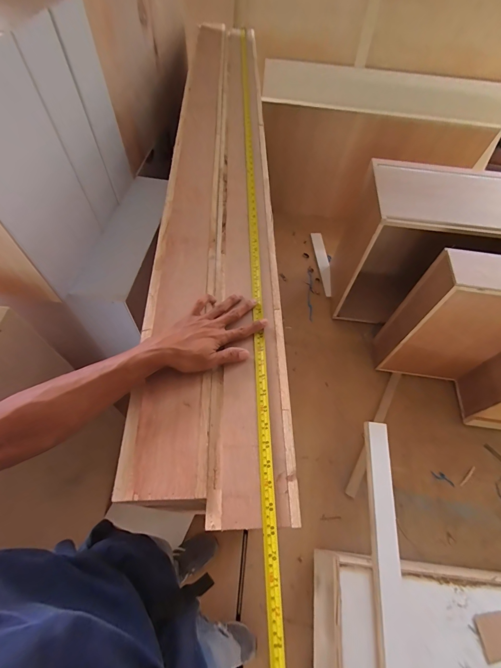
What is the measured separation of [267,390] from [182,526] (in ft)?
3.21

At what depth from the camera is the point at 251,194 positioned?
2.329 feet

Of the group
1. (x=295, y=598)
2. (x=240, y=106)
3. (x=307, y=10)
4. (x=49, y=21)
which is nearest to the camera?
(x=49, y=21)

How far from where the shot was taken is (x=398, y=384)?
1.47 metres

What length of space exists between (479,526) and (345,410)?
0.64 metres

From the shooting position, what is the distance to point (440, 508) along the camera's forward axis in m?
1.24

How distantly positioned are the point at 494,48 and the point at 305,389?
6.396 ft

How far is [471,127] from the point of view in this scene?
1.49 meters

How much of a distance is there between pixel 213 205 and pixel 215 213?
2.6 cm

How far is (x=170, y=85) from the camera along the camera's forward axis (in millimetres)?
1136

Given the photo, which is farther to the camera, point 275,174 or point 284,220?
point 284,220

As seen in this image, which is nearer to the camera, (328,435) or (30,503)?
(30,503)

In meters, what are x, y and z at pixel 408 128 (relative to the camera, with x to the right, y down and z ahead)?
(0.788, -1.021, 1.543)

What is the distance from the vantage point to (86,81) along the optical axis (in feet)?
2.39

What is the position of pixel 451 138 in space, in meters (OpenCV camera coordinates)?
(0.996, -0.970, 1.535)

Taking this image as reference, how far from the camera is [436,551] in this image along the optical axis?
1138 mm

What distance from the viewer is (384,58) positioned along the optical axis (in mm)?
1629

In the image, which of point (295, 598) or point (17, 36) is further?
point (295, 598)

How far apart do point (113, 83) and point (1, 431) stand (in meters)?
0.90

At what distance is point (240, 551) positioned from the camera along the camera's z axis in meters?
1.14

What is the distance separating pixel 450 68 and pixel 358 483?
214.4 centimetres

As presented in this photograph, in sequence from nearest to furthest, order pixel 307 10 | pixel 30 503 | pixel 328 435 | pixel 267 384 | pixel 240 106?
pixel 267 384 → pixel 30 503 → pixel 240 106 → pixel 328 435 → pixel 307 10

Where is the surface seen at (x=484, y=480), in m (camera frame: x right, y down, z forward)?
(0.988, 0.617, 1.308)
